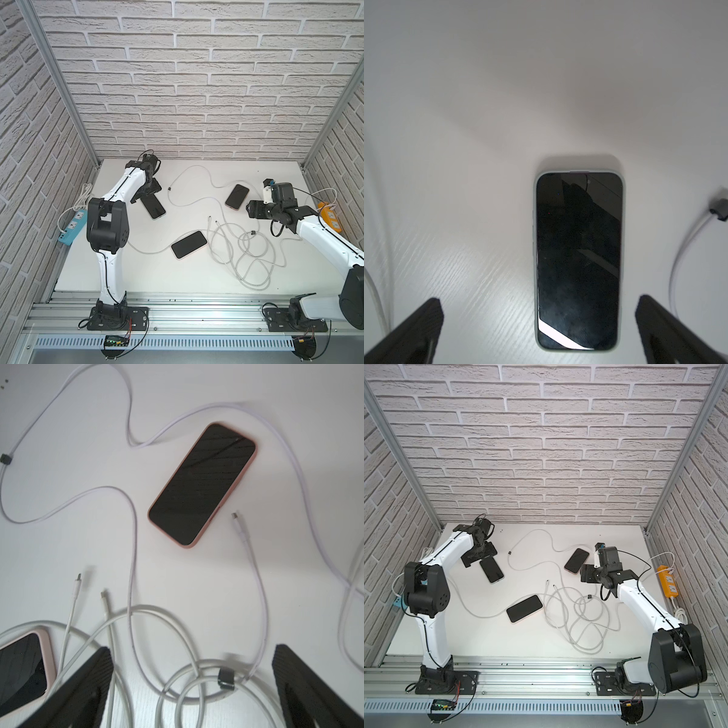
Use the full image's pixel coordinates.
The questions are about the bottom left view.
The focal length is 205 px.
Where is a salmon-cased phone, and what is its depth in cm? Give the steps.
Pixel: (202, 484)
Endpoints: (166, 534), (238, 432)
Size in the image = sqrt((238 - 166)^2 + (534 - 432)^2) = 125 px
Real size: about 15.6 cm
Distance from the camera = focal length * real size / size in the image = 205 * 15.6 / 125 = 25.6 cm
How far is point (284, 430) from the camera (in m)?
0.262
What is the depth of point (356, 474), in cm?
23.0
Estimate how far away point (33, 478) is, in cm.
34.0
